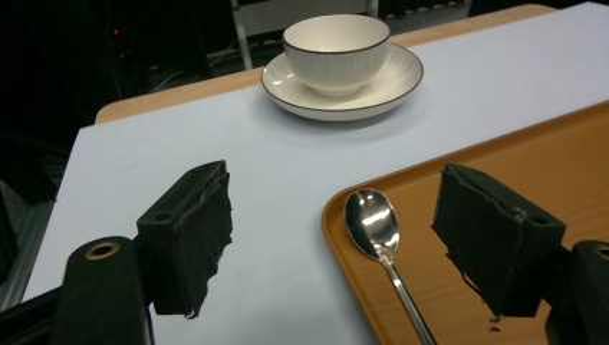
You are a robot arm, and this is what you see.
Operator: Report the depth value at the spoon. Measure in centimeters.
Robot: Approximately 21.1 cm.
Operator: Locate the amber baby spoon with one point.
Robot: Not in frame.
